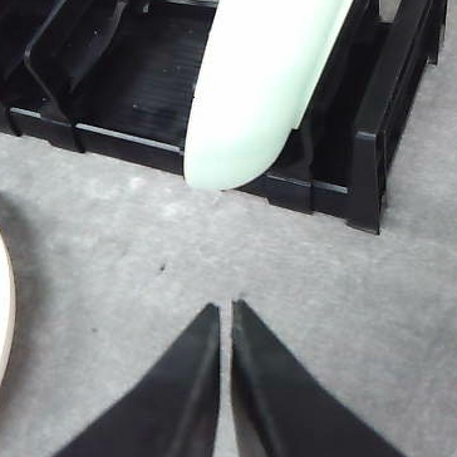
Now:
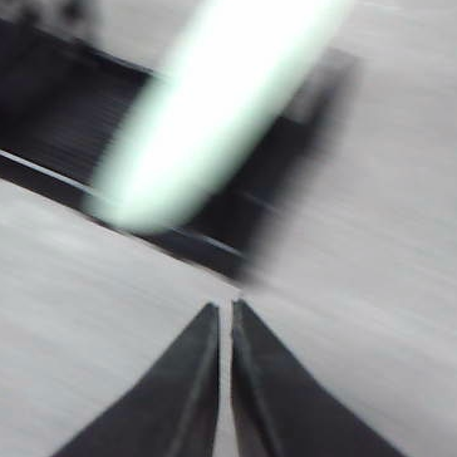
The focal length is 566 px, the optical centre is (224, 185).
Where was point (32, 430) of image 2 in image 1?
hidden
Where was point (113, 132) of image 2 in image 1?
[192, 81]
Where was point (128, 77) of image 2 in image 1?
[199, 16]
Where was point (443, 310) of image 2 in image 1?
out of view
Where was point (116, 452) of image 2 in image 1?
on the gripper
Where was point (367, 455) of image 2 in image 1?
on the gripper
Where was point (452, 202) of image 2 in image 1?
out of view
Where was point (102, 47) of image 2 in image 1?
out of view
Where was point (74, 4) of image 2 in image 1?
out of view
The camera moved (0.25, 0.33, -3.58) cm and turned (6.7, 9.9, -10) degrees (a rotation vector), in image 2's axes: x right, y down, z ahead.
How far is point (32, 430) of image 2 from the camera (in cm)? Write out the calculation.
Match in image 1: hidden, so can't triangulate
Estimated depth: about 25.1 cm
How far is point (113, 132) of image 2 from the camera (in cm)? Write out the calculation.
Match in image 1: (192, 81)
Lens distortion: small
With the camera's turn undone = (192, 81) rotated by (-6.7, -9.9, 10) degrees = (107, 134)
Disparity in x = 107 - 113 = -6 px, too small to triangulate
Estimated depth: about 35.7 cm
